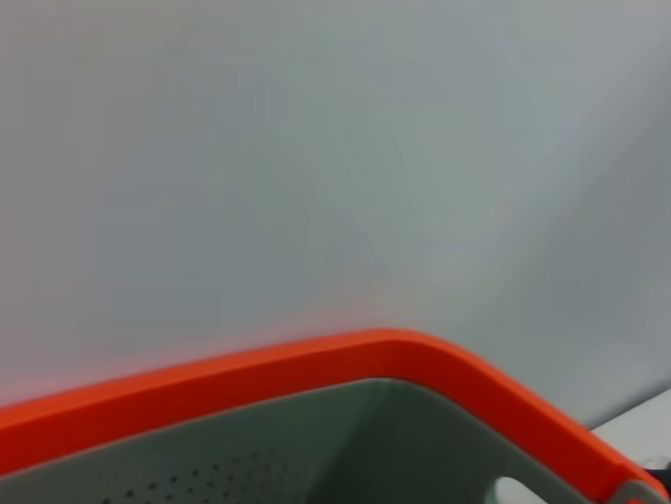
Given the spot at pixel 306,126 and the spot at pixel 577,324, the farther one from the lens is the spot at pixel 577,324.
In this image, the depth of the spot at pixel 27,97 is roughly 21.4 centimetres.
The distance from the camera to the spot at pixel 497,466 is 36.6 centimetres.
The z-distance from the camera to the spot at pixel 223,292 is 30.4 centimetres.
